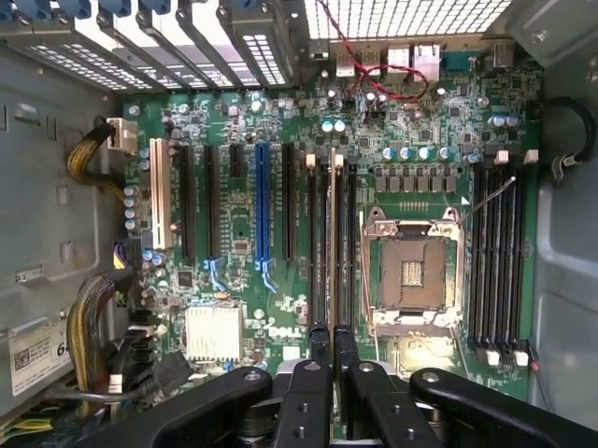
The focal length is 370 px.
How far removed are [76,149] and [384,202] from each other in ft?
0.705

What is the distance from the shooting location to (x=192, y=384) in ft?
1.022

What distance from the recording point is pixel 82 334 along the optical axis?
22.5cm

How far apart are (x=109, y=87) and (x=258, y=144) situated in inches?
4.70

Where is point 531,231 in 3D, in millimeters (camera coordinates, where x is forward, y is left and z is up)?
(274, -175, -2)

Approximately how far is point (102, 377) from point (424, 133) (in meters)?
0.283

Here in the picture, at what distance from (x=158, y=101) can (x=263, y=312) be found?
0.621 feet

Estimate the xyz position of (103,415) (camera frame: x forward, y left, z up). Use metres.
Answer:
(0.270, 0.145, -0.140)

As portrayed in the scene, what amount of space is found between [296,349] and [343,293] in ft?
0.200

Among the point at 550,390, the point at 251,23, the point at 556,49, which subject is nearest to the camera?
the point at 251,23

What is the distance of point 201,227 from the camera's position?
297mm

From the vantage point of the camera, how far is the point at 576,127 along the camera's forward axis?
0.754ft

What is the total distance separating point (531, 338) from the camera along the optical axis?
277 millimetres

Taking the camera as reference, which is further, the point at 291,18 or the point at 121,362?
the point at 121,362

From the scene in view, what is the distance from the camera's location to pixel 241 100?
0.941 ft

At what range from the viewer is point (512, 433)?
0.262 ft

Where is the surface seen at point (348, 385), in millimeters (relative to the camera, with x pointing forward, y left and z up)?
(107, -15, -46)

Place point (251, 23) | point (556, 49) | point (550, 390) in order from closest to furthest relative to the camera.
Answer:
point (251, 23) → point (556, 49) → point (550, 390)

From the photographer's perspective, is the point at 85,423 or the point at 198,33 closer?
the point at 198,33

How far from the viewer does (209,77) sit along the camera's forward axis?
26.1 centimetres

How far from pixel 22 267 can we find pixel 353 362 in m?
0.203

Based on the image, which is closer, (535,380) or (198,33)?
(198,33)

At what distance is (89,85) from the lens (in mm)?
268
